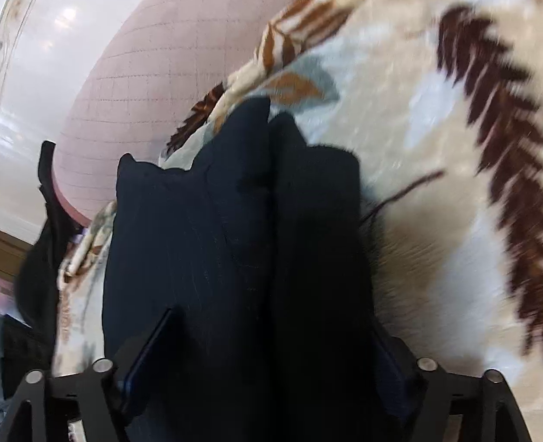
[request] Hey, which is nearer the camera, pixel x=363, y=307 or pixel x=387, y=50?
[reply] pixel x=363, y=307
[request] What's the depth to pixel x=222, y=388 in cm?
[reply] about 7.9 cm
[request] From this vantage point, how far off is pixel x=428, y=289 in cm?
[reply] about 9.8 cm
